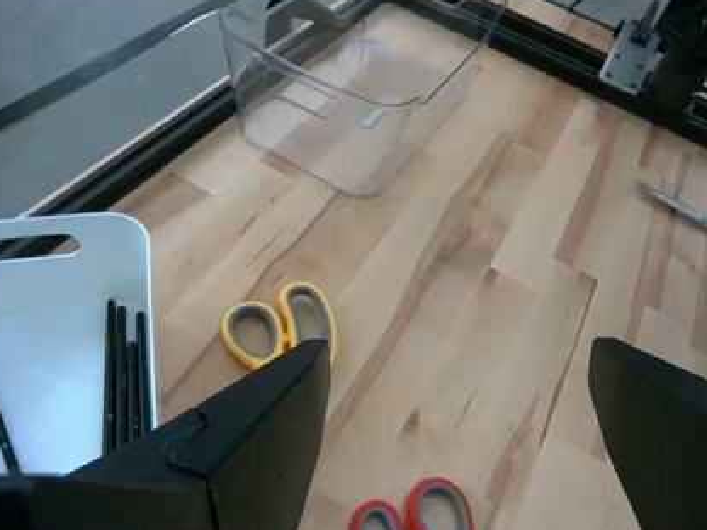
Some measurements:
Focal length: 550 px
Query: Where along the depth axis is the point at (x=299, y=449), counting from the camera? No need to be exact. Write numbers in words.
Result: eighty-nine millimetres
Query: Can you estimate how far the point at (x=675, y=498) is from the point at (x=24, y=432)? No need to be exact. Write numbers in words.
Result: three hundred fifty millimetres
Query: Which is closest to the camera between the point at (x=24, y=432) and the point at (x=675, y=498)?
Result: the point at (x=675, y=498)
